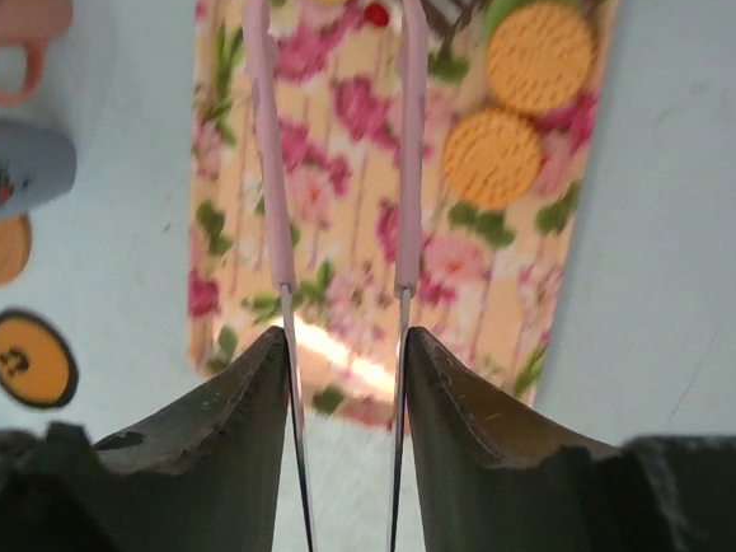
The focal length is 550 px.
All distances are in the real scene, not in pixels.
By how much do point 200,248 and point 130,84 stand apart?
0.369 feet

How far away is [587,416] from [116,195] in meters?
0.323

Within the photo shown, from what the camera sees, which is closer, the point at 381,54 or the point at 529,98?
the point at 529,98

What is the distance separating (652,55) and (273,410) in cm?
24.9

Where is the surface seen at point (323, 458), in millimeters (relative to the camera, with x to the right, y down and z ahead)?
(-30, 121, 363)

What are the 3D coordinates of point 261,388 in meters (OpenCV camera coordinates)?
(-0.020, 0.021, 0.101)

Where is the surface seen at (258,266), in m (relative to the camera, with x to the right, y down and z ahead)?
(-0.068, -0.006, 0.338)

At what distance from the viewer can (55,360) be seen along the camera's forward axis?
406mm

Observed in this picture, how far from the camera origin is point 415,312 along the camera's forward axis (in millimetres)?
316

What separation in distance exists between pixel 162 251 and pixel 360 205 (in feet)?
0.469

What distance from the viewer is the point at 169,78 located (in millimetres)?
327

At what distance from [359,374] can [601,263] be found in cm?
15.2

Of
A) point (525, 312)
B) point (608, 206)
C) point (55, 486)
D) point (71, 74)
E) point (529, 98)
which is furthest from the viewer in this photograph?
point (71, 74)

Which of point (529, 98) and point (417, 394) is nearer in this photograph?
point (417, 394)

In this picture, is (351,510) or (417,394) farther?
(351,510)

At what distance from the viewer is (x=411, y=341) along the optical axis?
130 millimetres

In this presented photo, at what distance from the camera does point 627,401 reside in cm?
30.1

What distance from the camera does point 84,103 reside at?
34.8cm

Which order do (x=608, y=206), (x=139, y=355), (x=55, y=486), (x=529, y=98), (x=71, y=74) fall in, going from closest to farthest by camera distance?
(x=55, y=486)
(x=529, y=98)
(x=608, y=206)
(x=71, y=74)
(x=139, y=355)

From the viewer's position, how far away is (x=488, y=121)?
0.271m

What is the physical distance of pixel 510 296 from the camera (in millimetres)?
301

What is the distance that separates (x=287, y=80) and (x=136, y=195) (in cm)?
13.1

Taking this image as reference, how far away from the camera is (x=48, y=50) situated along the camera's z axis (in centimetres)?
34.5
